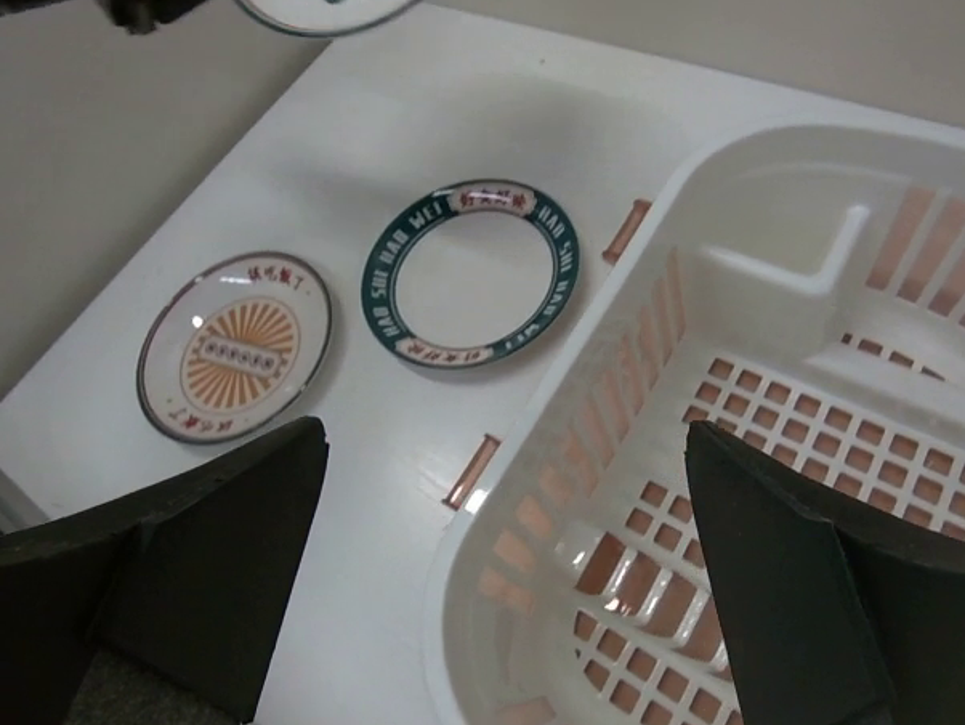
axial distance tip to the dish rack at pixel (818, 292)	19 centimetres.
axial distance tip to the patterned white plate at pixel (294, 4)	36 centimetres.
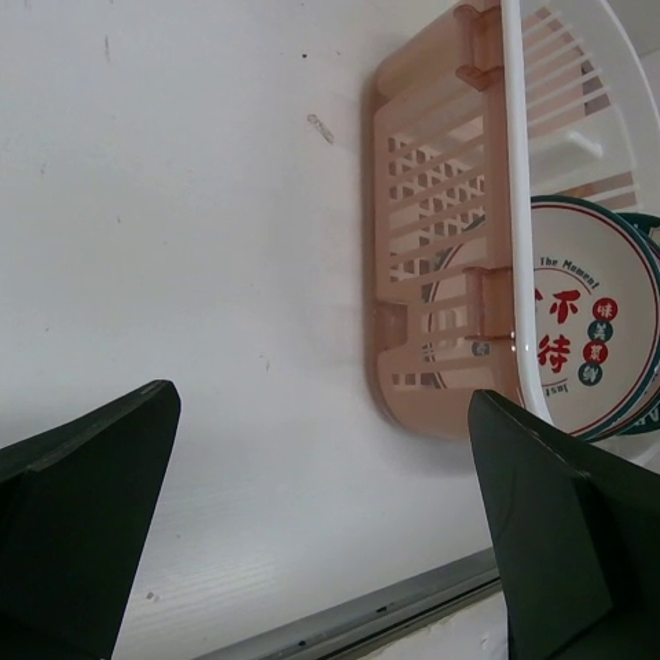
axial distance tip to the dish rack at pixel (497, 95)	26 centimetres.
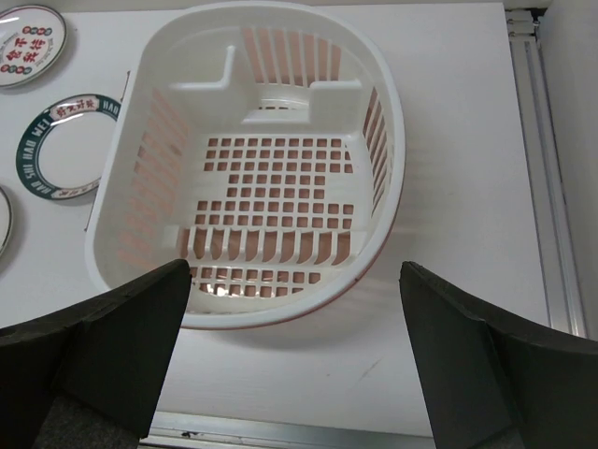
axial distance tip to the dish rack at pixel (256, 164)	35 centimetres.
